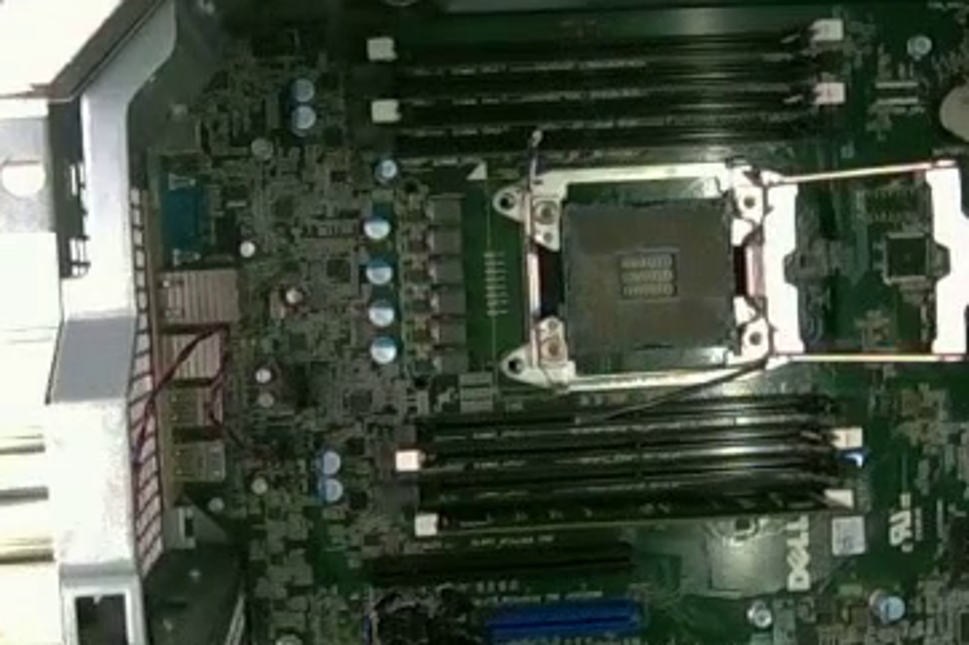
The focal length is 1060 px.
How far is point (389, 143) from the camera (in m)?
0.353
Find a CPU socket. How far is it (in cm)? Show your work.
Pixel: (657, 266)
Opposite edges: (739, 168), (750, 366)
Apparent size = √((750 - 739)² + (366 - 168)²) = 198 px
Physical size ≈ 6.7 cm
Depth = focal length · physical size / apparent size = 1060 · 6.7 / 198 = 35.9 cm
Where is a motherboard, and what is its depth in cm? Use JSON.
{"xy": [608, 343], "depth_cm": 36.0}
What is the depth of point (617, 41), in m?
0.355
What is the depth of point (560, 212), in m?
0.357
